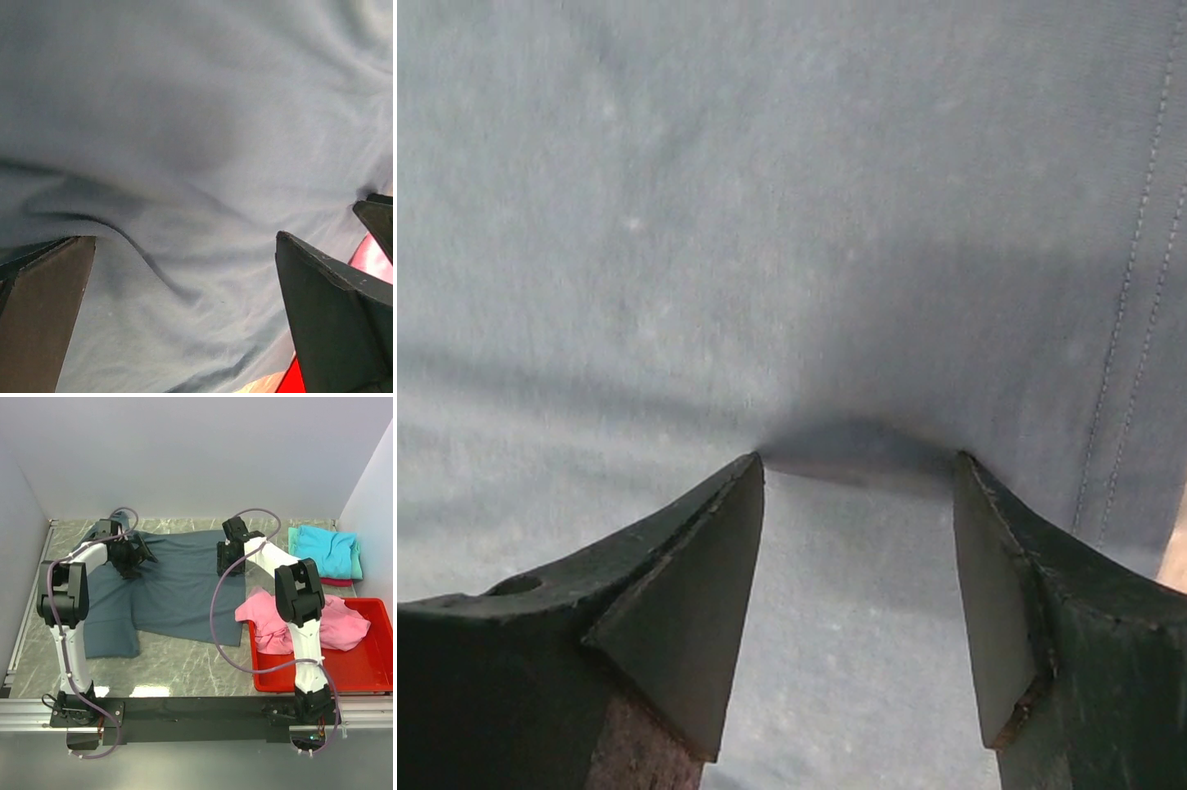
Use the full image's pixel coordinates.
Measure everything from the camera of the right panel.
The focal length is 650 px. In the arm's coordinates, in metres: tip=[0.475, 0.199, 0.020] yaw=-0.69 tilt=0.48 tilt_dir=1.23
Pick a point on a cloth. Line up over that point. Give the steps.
Cloth: at (833, 196)
Going straight down, the gripper lands at: (859, 463)
Offset right in the picture ~ -0.003 m
Offset up in the picture ~ 0.061 m
Picture right, in the arm's axes = (cos(yaw), sin(yaw)) = (cos(-0.69), sin(-0.69)) = (0.771, -0.637)
Picture up, in the arm's axes = (-sin(yaw), cos(yaw)) = (0.637, 0.771)
Move = offset right * picture right + offset up * picture up = -0.003 * (0.771, -0.637) + 0.061 * (0.637, 0.771) = (0.037, 0.049) m
Target = tip + move = (0.475, 0.199) + (0.037, 0.049) = (0.512, 0.248) m
Distance to move = sqrt(0.037**2 + 0.049**2) = 0.061 m
Already lined up (within 0.02 m)? 0.061 >= 0.02, so no
